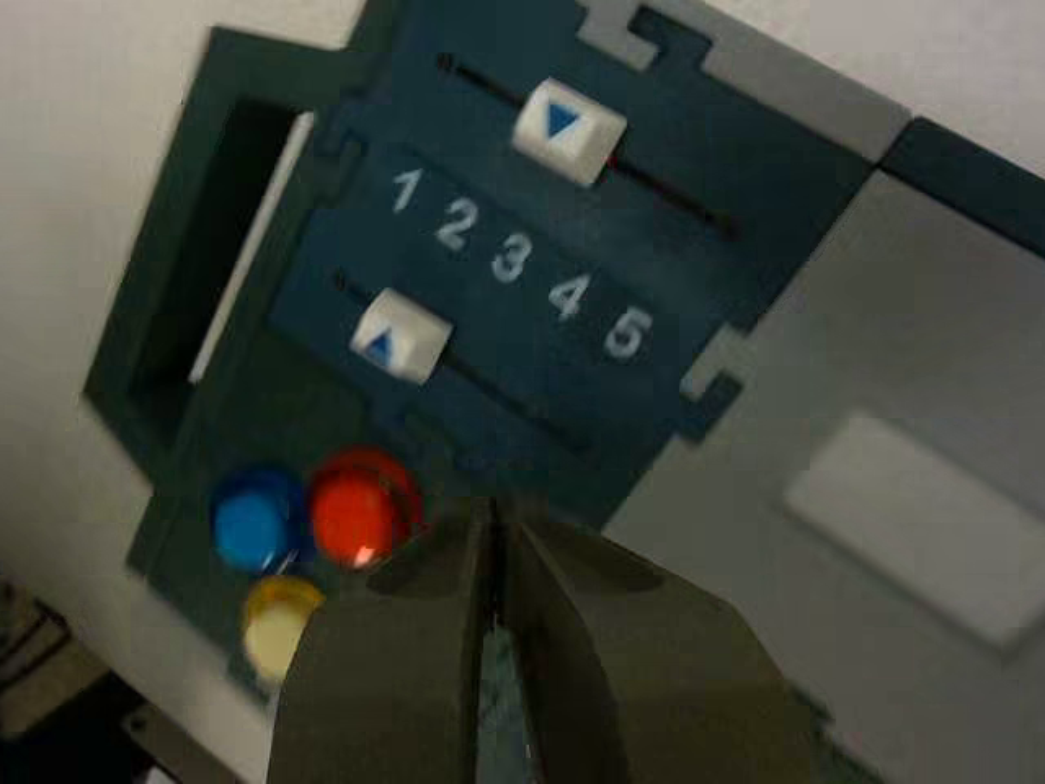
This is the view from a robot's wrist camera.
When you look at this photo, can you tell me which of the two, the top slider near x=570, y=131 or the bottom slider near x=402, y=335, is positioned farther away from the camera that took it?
The bottom slider

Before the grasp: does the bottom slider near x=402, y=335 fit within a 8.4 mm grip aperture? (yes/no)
No

